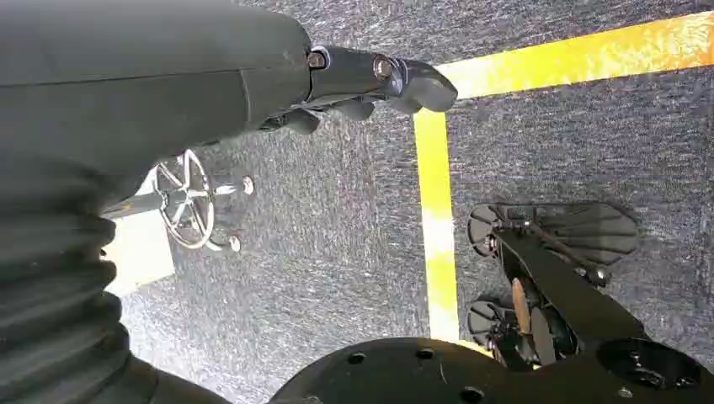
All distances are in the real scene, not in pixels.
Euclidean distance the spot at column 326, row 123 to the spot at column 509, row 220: 353 mm
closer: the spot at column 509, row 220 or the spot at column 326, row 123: the spot at column 509, row 220
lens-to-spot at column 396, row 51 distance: 544 mm
